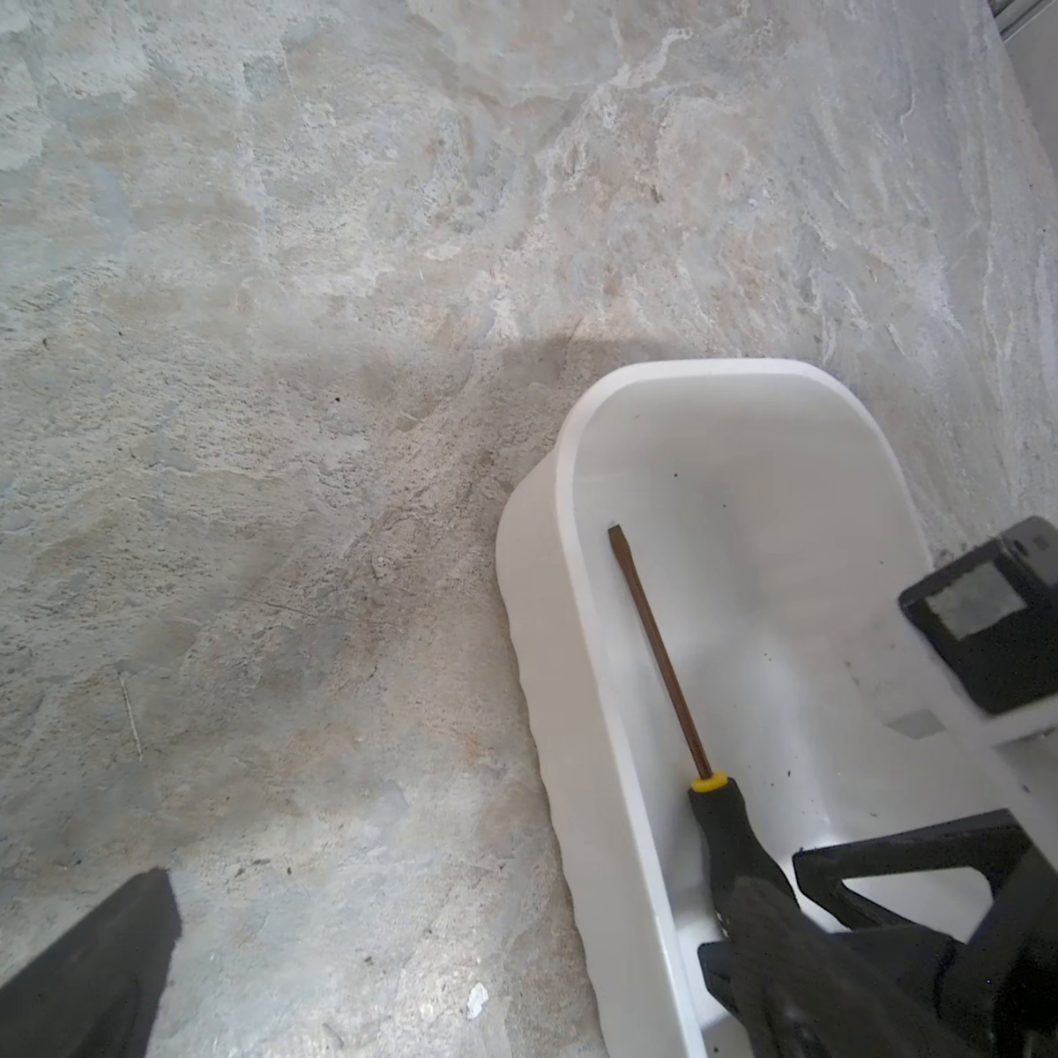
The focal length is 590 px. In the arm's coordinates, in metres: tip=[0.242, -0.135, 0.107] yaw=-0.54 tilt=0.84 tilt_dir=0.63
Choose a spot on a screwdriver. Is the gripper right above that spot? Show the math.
Screwdriver: pixel (659, 659)
Where the gripper would land: (333, 798)
Offset right in the picture ≈ 0.132 m
Offset up in the picture ≈ 0.045 m
Picture right, in the arm's axes = (cos(yaw), sin(yaw)) = (cos(-0.54), sin(-0.54)) = (0.858, -0.514)
Picture up, in the arm's axes = (-sin(yaw), cos(yaw)) = (0.514, 0.858)
Move = offset right · picture right + offset up · picture up = 0.132 · (0.858, -0.514) + 0.045 · (0.514, 0.858) = (0.136, -0.029) m
Goal = tip + move = (0.242, -0.135) + (0.136, -0.029) = (0.378, -0.164) m
Distance to move = √(0.136² + (-0.029)²) = 0.139 m
Lined up (within 0.02 m)? 0.139 ≥ 0.02, so no
